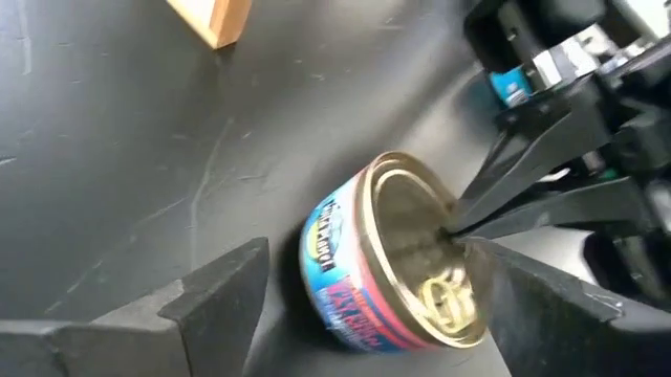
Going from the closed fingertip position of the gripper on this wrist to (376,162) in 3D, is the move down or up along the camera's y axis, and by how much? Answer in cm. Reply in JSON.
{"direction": "up", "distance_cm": 3.2}

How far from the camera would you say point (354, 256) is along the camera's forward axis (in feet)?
0.427

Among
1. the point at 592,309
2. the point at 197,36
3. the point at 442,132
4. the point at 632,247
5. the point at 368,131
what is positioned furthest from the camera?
the point at 442,132

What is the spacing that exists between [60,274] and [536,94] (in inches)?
8.83

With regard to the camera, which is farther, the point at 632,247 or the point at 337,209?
the point at 632,247

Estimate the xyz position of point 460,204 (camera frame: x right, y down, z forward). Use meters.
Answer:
(0.063, 0.007, 0.175)

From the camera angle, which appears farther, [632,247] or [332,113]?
[332,113]

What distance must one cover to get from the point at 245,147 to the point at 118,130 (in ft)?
0.186

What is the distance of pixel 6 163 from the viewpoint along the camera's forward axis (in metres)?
0.124

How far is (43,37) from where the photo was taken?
150 millimetres

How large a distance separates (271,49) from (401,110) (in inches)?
4.08

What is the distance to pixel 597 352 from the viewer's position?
59 millimetres

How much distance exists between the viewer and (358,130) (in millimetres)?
225

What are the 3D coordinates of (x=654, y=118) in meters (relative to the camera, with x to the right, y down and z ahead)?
(0.139, -0.032, 0.148)

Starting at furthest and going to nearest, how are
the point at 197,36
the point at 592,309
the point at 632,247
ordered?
1. the point at 197,36
2. the point at 632,247
3. the point at 592,309

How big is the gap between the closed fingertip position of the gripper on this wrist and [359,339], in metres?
0.053

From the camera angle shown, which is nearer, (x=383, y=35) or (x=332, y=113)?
(x=332, y=113)

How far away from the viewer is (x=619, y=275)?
0.182m

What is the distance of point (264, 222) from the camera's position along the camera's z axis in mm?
165

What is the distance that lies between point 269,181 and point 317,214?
3.4 cm

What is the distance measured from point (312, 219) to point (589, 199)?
13.3 centimetres

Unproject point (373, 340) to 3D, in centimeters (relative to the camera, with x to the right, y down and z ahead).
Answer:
(1.4, 6.0, 13.7)

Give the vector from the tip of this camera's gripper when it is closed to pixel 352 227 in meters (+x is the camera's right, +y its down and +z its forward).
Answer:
(-0.004, -0.005, 0.024)

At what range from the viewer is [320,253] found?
5.65 inches

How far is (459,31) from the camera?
1.221ft

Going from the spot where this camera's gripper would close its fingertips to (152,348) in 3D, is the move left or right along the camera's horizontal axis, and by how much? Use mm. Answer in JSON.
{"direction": "left", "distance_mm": 38}

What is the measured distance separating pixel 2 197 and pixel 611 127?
0.825 feet
